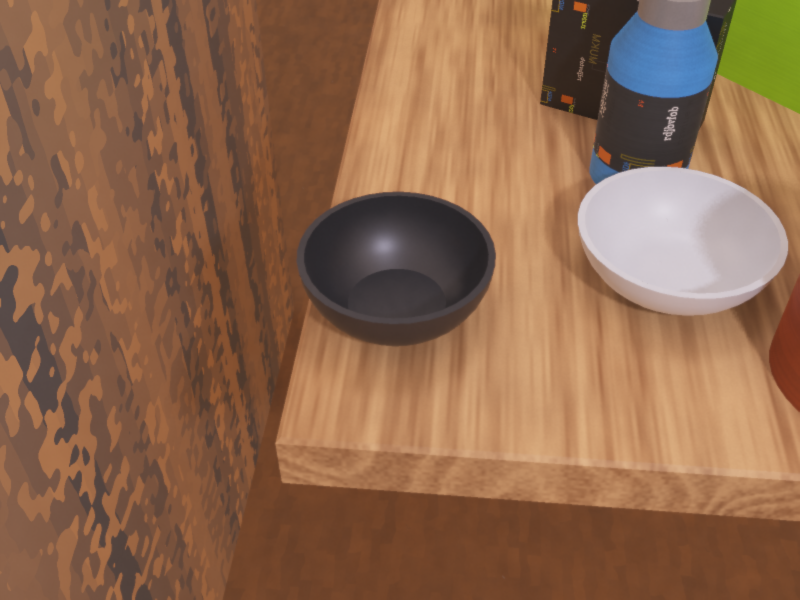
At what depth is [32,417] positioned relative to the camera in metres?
0.525

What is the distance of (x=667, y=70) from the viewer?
1.305 ft

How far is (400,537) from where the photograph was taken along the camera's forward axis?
1054 mm

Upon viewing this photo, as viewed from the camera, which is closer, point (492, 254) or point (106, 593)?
point (492, 254)

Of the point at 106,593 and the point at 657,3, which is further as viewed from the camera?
the point at 106,593

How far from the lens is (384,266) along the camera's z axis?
0.407 meters

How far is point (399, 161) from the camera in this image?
0.473 meters

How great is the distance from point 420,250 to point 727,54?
245 mm

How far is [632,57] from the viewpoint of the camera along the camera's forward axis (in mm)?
403

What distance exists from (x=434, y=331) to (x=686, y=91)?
164 mm

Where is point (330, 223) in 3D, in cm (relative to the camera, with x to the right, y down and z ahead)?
(-3.0, -3.3, 39.3)

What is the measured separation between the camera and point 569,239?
0.428 meters

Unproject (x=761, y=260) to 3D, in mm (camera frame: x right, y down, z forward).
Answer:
(157, -17, 391)

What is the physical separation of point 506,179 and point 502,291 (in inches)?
3.27

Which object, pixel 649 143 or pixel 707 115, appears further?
pixel 707 115

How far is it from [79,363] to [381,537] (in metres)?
0.557

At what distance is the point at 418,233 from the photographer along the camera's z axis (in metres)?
0.407
